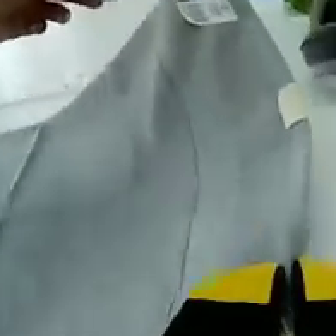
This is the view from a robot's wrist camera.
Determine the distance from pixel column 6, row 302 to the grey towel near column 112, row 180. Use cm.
I get 17.0 cm.
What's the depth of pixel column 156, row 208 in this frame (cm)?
Somewhere near 33.0 cm.
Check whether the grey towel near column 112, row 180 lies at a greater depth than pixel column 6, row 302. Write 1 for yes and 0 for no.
1
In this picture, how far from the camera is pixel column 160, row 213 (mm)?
It's about 325 mm away.
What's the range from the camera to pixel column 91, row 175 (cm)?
The depth is 39.3 cm.
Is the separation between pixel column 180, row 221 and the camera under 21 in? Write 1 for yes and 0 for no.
1
